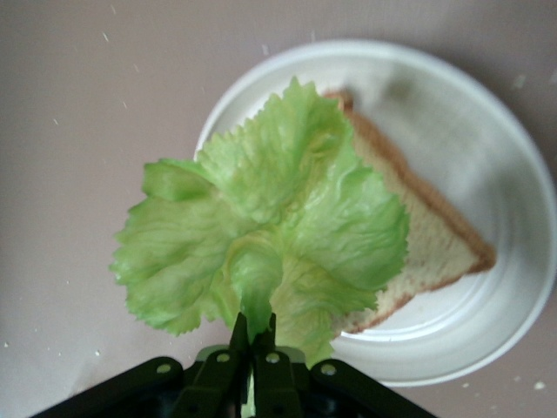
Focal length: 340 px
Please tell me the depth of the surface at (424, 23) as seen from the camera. Depth: 155 mm.
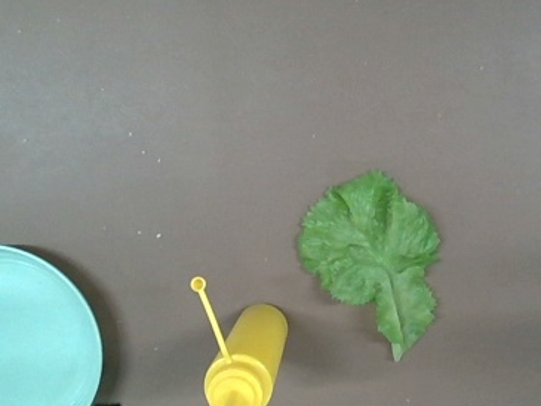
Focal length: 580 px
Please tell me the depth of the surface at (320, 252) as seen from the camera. Depth: 517 mm.
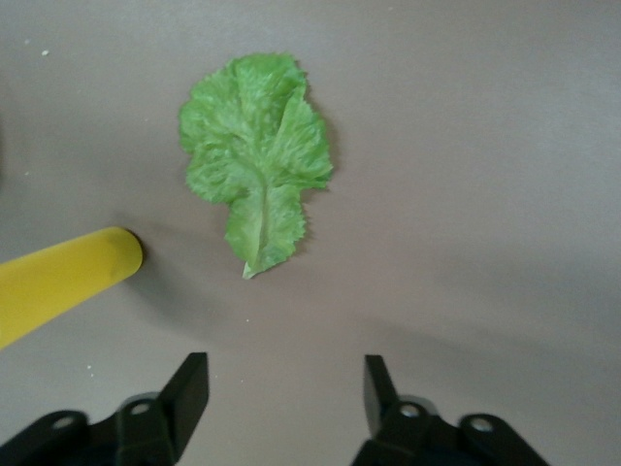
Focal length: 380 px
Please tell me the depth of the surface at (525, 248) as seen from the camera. Depth: 275 mm.
